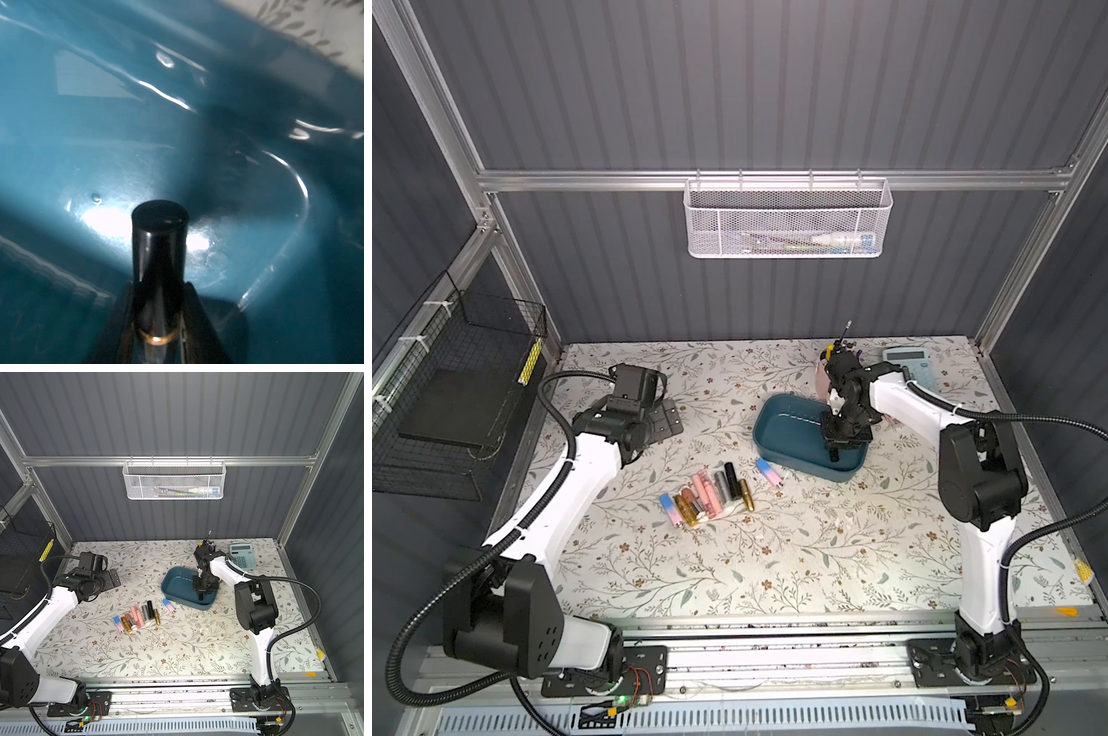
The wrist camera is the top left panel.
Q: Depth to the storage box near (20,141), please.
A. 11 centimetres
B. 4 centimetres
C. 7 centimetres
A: A. 11 centimetres
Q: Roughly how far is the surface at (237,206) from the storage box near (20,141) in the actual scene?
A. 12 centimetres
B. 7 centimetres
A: A. 12 centimetres
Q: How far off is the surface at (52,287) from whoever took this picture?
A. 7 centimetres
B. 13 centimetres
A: B. 13 centimetres
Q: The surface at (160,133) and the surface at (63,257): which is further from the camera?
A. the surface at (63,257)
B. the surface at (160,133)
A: A. the surface at (63,257)
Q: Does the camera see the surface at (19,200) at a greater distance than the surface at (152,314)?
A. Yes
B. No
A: A. Yes
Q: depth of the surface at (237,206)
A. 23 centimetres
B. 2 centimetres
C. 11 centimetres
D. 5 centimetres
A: C. 11 centimetres
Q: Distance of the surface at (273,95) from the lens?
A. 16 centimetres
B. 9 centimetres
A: B. 9 centimetres
